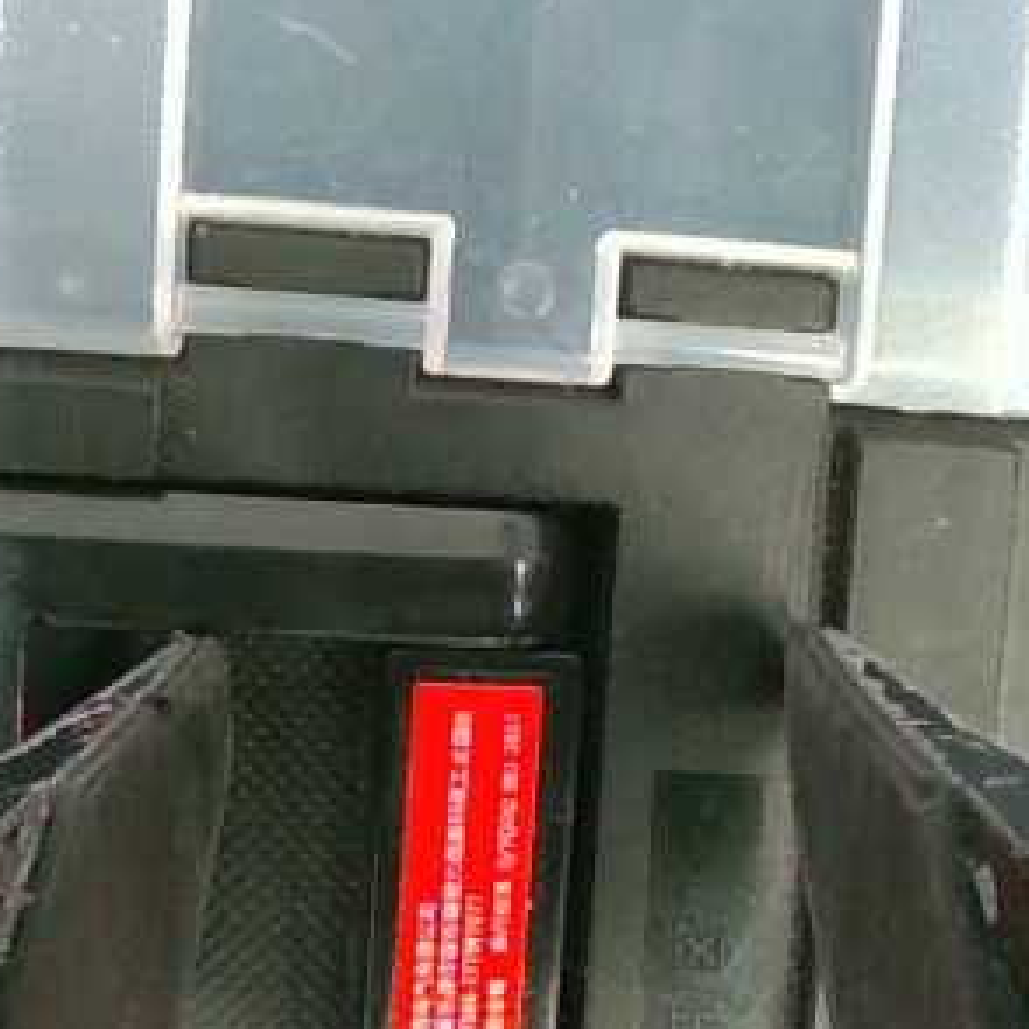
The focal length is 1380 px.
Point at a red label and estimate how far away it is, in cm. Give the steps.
Location: (477, 733)
Edge pixels: (395, 1002), (524, 1011)
Size in the image = √((524 - 395)² + (1011 - 1002)²) = 129 px
Actual size ≈ 1.4 cm
Distance from the camera = focal length · actual size / size in the image = 1380 · 1.4 / 129 = 15.0 cm
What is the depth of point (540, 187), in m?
0.145
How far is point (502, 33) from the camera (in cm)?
14.3
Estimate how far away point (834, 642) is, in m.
0.141
